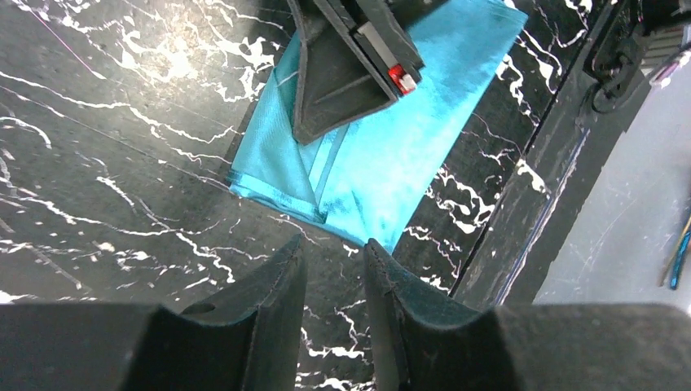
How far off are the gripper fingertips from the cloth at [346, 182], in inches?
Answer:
5.7 inches
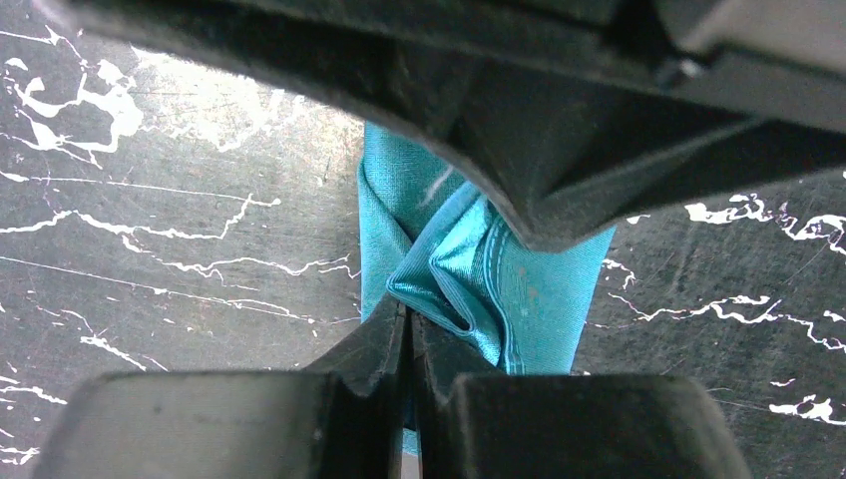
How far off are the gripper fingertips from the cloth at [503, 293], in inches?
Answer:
1.5 inches
